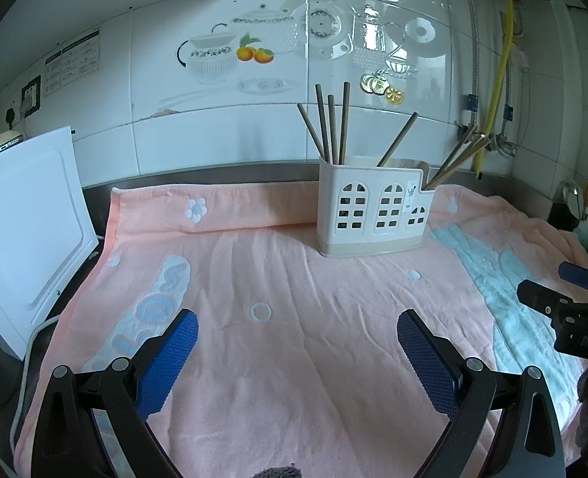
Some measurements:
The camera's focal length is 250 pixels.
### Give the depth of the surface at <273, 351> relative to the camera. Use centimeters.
23.2

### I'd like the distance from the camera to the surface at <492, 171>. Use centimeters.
51.7

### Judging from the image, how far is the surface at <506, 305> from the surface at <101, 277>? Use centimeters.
63.4

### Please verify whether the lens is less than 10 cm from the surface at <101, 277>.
No

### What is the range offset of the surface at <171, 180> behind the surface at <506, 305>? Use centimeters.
15.6

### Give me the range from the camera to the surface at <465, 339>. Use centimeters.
22.6

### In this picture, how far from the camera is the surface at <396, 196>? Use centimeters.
34.1

